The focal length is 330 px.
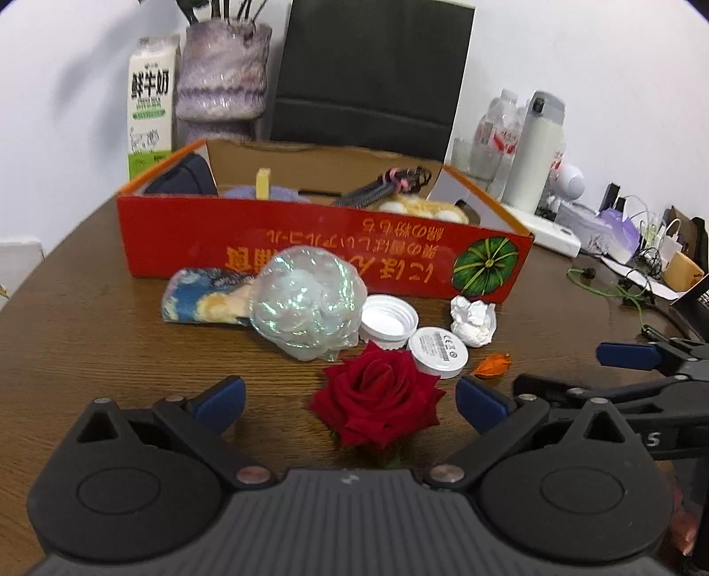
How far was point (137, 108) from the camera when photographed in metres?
0.345

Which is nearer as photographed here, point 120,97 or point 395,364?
point 395,364

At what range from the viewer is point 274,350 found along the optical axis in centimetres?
19.5

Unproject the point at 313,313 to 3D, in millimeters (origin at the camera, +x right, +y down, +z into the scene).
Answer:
(-19, 9, 163)

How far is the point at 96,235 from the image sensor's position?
272 mm

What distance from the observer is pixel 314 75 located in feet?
1.214

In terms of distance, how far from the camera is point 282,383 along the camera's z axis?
177 millimetres

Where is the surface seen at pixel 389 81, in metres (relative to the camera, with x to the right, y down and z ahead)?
(0.051, -0.296, 0.386)

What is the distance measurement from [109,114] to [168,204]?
1.535 ft

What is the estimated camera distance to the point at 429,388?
0.150m

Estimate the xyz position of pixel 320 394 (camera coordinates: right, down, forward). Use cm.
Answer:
(-1.5, 4.6, 15.2)

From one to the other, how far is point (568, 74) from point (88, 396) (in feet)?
2.853

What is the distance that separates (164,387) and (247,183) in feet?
1.066

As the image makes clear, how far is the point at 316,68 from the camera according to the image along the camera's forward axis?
364mm

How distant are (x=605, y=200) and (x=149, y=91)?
3.284 ft

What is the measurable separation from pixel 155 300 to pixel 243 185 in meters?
0.251

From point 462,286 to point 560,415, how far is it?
0.614 ft

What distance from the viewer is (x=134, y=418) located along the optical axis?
7.7 centimetres

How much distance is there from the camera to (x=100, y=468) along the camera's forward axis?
0.157 ft

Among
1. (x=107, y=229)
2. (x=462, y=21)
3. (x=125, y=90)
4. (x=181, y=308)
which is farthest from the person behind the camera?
(x=125, y=90)

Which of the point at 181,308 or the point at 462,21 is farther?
the point at 462,21

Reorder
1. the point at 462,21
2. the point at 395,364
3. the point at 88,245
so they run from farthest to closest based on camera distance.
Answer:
1. the point at 462,21
2. the point at 88,245
3. the point at 395,364
